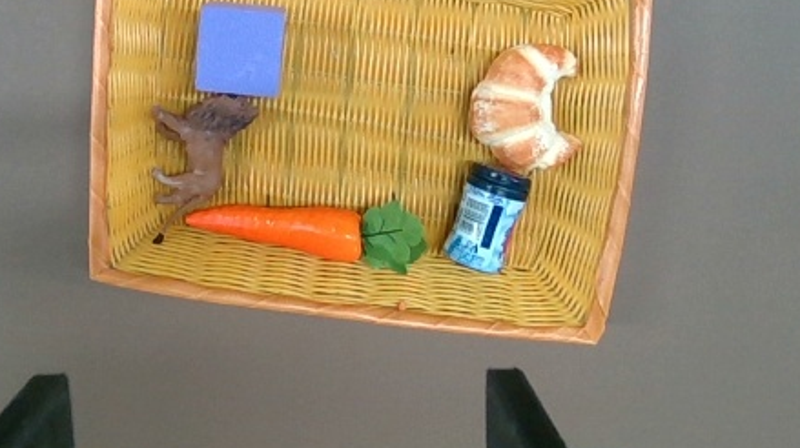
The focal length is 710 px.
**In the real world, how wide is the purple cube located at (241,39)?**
approximately 6.0 centimeters

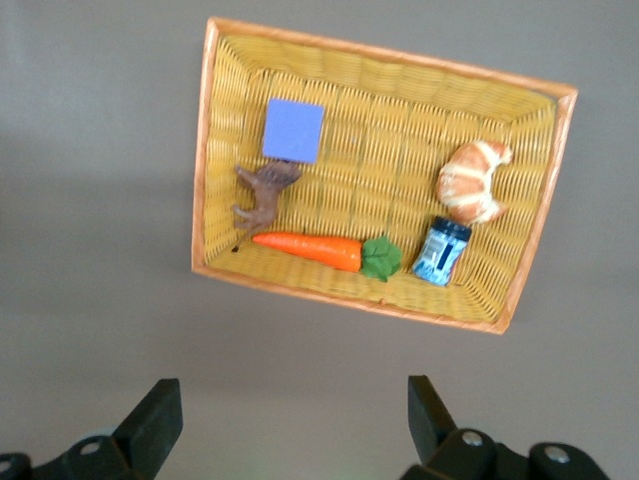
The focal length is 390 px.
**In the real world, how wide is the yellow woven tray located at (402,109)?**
approximately 38.9 centimeters

